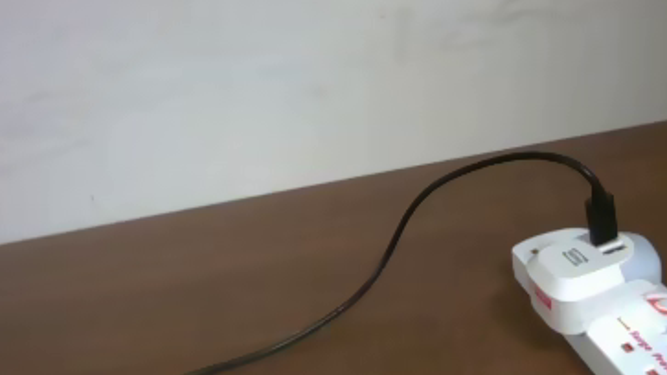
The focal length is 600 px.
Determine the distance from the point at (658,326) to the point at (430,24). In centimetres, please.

36.8 centimetres.

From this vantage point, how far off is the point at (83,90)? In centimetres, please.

62.9 centimetres.

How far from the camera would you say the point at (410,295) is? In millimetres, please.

426 millimetres.

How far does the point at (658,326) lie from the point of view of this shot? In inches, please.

11.4 inches.

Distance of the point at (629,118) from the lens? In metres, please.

0.587 metres.

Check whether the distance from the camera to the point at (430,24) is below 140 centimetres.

Yes.

